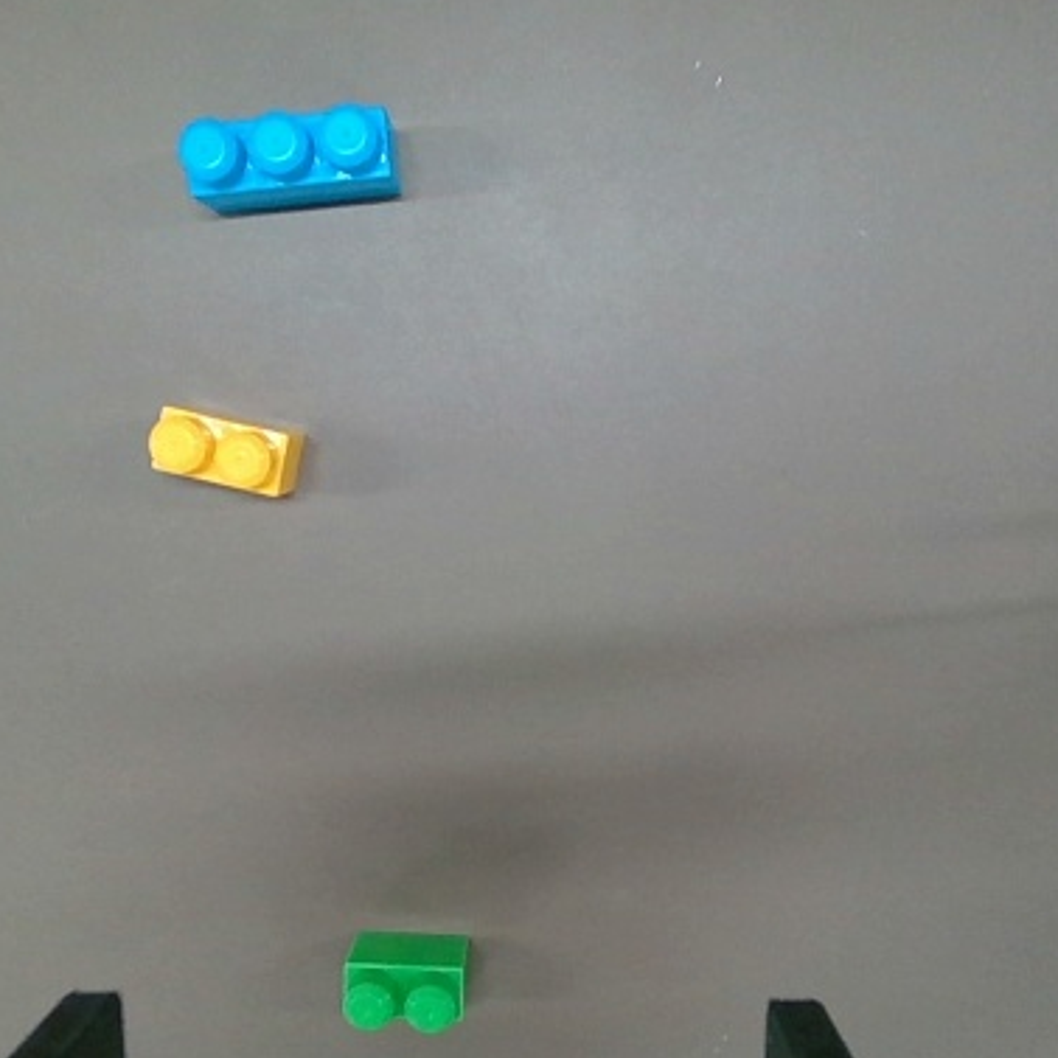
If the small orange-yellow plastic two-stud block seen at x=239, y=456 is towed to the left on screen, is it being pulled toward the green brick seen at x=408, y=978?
no

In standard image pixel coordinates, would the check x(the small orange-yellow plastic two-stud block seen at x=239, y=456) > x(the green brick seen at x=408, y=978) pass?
no

